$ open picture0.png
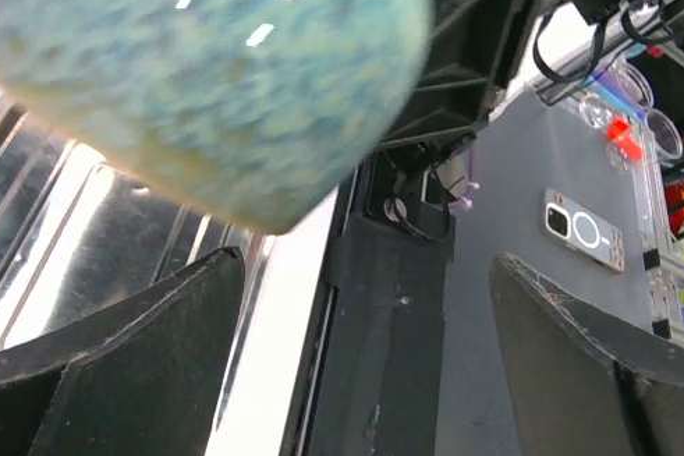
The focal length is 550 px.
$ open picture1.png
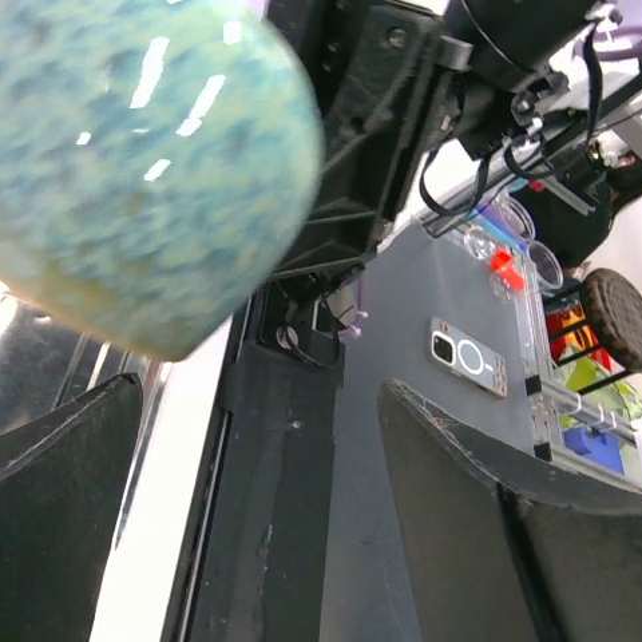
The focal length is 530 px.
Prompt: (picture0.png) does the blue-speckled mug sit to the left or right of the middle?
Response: left

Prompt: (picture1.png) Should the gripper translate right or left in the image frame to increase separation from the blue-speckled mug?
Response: right

